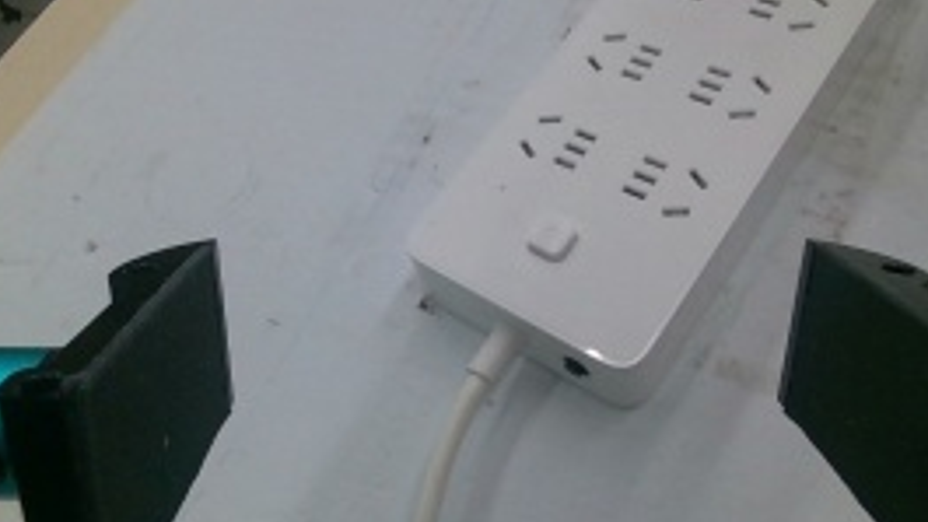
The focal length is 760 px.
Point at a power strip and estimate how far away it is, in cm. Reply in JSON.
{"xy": [579, 239], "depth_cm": 23.0}
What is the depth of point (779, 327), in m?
0.23
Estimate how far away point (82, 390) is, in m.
0.07
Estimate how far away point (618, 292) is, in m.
0.22
